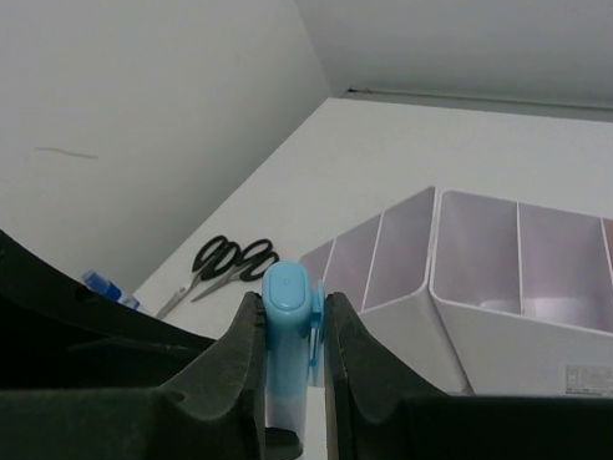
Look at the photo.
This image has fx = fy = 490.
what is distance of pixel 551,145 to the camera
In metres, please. Somewhere near 0.514 metres.
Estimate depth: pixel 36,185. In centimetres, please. 61.0 centimetres or so.
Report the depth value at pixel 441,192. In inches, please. The camera is 13.3 inches from pixel 441,192.
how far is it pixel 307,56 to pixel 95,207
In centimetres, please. About 43.7 centimetres, straight-line.
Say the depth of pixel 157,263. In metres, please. It's about 0.752 metres away.
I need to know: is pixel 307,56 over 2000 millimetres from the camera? No
